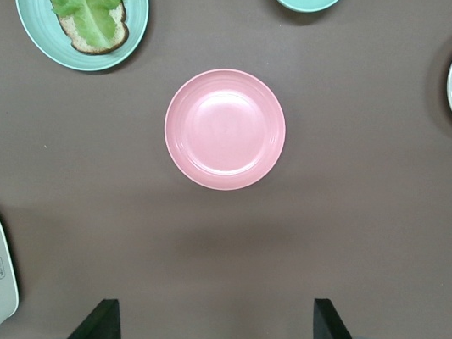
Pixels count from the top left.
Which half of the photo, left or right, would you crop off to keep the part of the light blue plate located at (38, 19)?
Right.

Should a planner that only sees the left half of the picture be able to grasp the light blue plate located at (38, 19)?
Yes.

